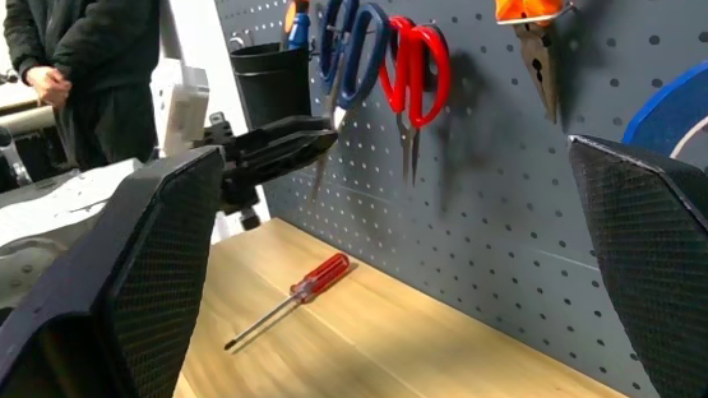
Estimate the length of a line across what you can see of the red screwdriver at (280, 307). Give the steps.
Actual size ≈ 16.5 cm
Opposite edges: (225, 350), (347, 258)
Size in pixels = sqrt((347 - 225)^2 + (350 - 258)^2) = 153 px
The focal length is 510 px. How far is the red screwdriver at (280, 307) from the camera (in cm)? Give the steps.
Distance from the camera = focal length * actual size / size in pixels = 510 * 16.5 / 153 = 55.0 cm
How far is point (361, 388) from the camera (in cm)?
42.5
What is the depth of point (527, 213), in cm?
39.2
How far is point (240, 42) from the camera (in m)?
0.737
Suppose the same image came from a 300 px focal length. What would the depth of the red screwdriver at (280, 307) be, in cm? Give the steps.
Distance from the camera = focal length * actual size / size in pixels = 300 * 16.5 / 153 = 32.4 cm
